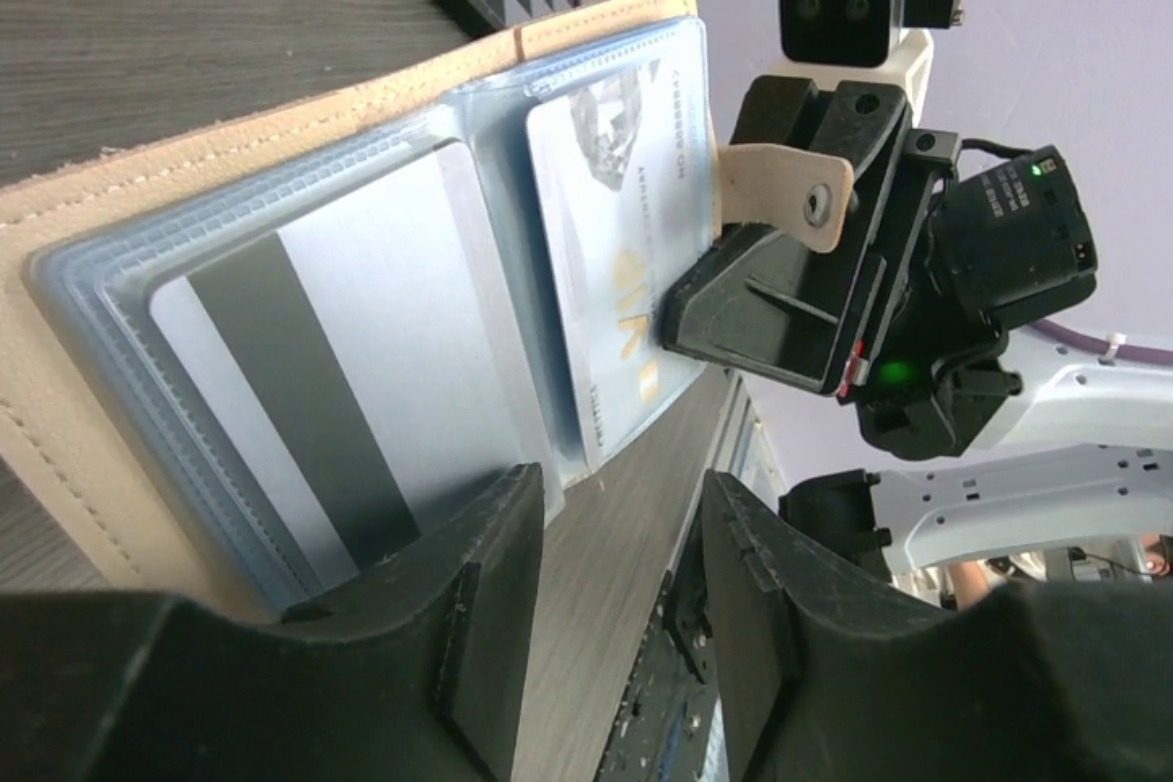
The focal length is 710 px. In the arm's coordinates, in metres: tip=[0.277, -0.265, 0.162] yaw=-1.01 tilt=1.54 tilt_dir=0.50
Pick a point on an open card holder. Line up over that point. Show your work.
Open card holder: pixel (25, 311)
Where the gripper would land: (185, 601)
Gap right in the image ≈ -0.096 m
Gap up in the image ≈ -0.021 m, ignoring height (the point only appears above the landing spot because of the viewpoint)
Image right, in the arm's axes = (cos(yaw), sin(yaw)) = (cos(-1.01), sin(-1.01)) = (0.532, -0.847)
Image up, in the arm's axes = (-sin(yaw), cos(yaw)) = (0.847, 0.532)
Move = gap right × image right + gap up × image up = -0.096 × (0.532, -0.847) + (-0.021) × (0.847, 0.532) = (-0.069, 0.070) m
Target = tip + move = (0.277, -0.265) + (-0.069, 0.070) = (0.208, -0.195) m
Length of the move = √((-0.069)² + 0.070²) = 0.098 m
Lined up to begin with (within 0.02 m)? 0.098 ≥ 0.02, so no
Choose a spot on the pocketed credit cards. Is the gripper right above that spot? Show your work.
Pocketed credit cards: pixel (325, 326)
Where the gripper would land: (185, 601)
Gap right in the image ≈ -0.068 m, ignoring height (the point only appears right of the landing spot because of the viewpoint)
Gap up in the image ≈ -0.005 m, ignoring height (the point only appears above the landing spot because of the viewpoint)
Image right, in the arm's axes = (cos(yaw), sin(yaw)) = (cos(-1.01), sin(-1.01)) = (0.532, -0.847)
Image up, in the arm's axes = (-sin(yaw), cos(yaw)) = (0.847, 0.532)
Move = gap right × image right + gap up × image up = -0.068 × (0.532, -0.847) + (-0.005) × (0.847, 0.532) = (-0.040, 0.055) m
Target = tip + move = (0.277, -0.265) + (-0.040, 0.055) = (0.237, -0.210) m
Length of the move = √((-0.040)² + 0.055²) = 0.068 m
Lined up (within 0.02 m)? 0.068 ≥ 0.02, so no
